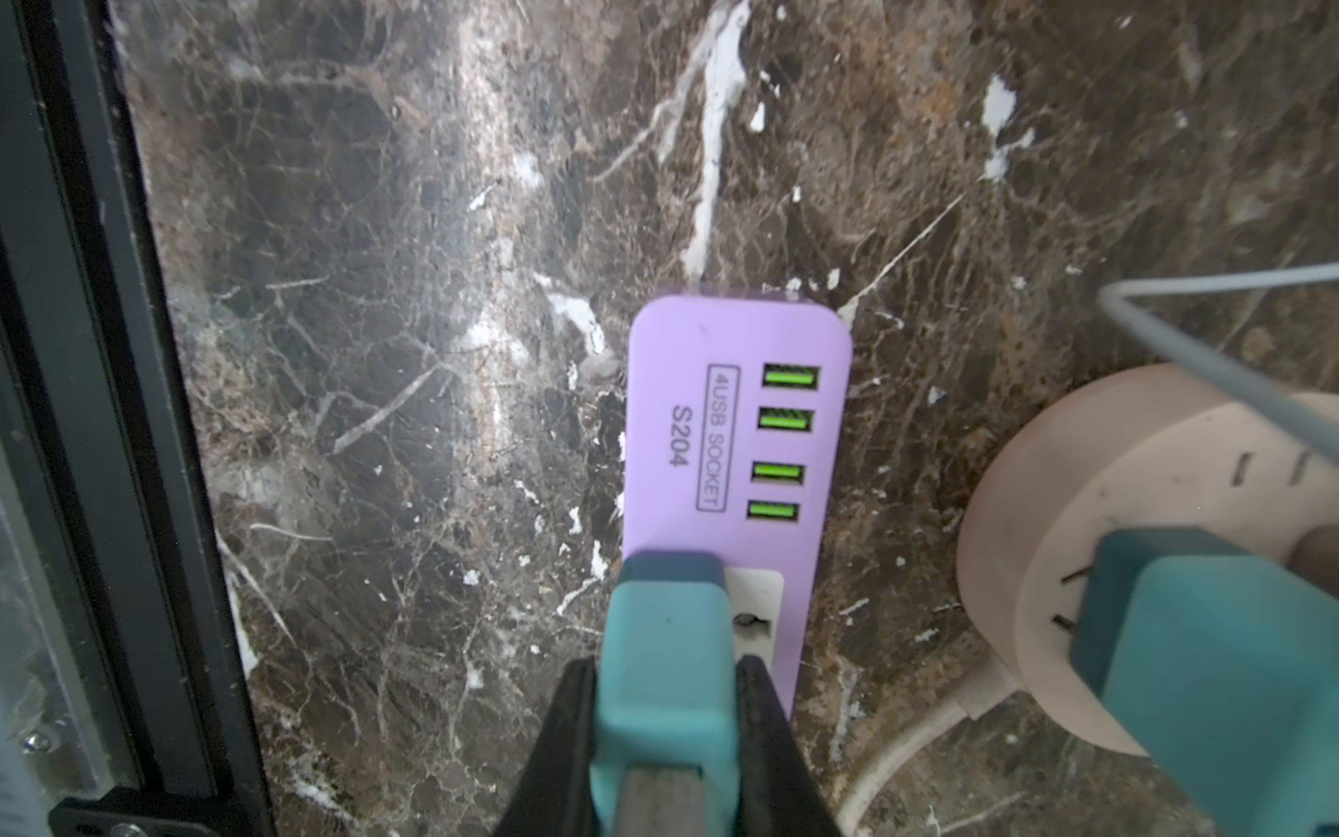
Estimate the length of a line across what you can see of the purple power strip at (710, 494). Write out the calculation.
Physical span ~ 4.7 cm
Opposite edges: (626, 481), (825, 512)
Apparent span = sqrt((825 - 626)**2 + (512 - 481)**2) = 201 px
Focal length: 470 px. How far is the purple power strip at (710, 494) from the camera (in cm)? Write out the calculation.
Depth = focal length * physical span / apparent span = 470 * 4.7 / 201 = 11.0 cm
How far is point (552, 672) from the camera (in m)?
0.168
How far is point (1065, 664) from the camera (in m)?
0.124
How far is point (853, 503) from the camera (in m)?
0.145
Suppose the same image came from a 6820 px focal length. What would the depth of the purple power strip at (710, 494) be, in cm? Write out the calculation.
Depth = focal length * physical span / apparent span = 6820 * 4.7 / 201 = 159.5 cm
